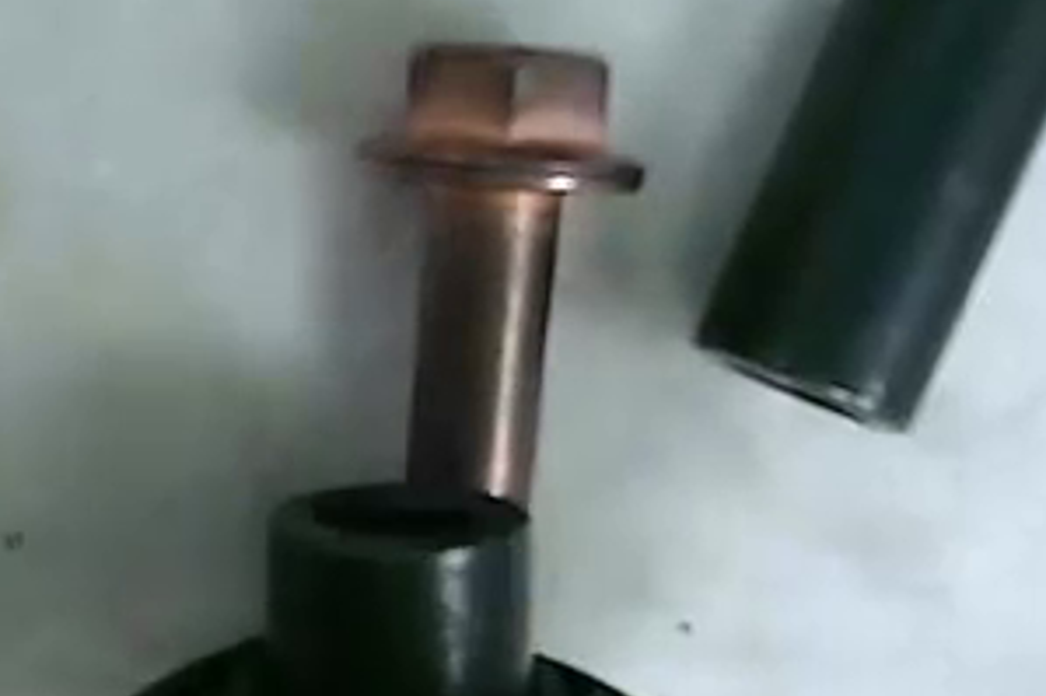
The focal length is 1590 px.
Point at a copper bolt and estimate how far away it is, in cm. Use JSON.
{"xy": [495, 264], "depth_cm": 12.0}
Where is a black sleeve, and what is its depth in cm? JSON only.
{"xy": [400, 610], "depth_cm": 10.7}
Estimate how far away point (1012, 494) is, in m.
0.141
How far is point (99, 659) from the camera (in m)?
0.122
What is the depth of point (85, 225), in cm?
11.6
